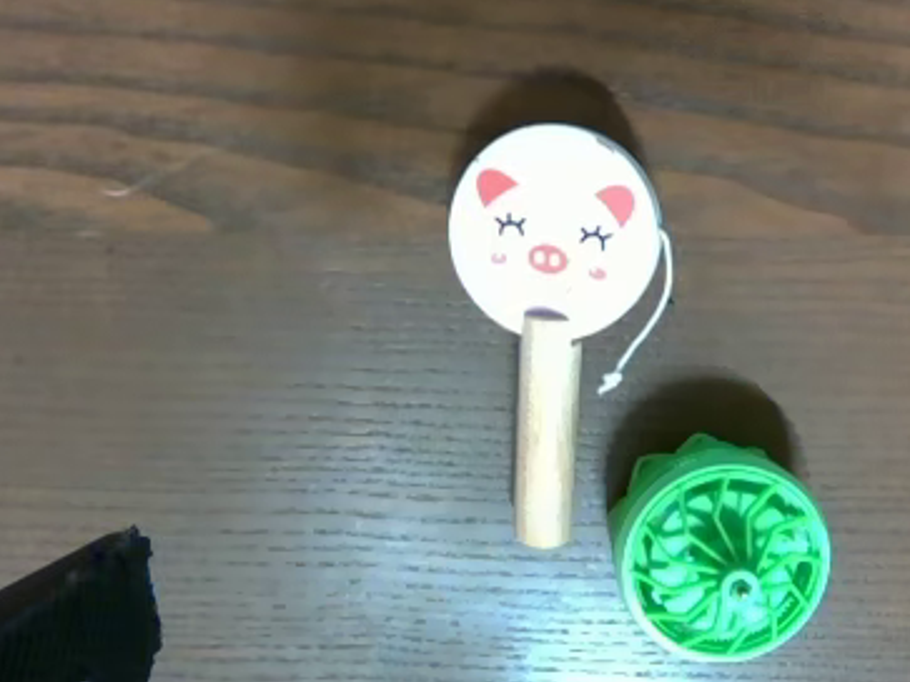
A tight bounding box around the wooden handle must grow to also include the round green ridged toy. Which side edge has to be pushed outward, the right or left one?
Right
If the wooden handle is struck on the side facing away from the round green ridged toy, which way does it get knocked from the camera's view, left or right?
Right
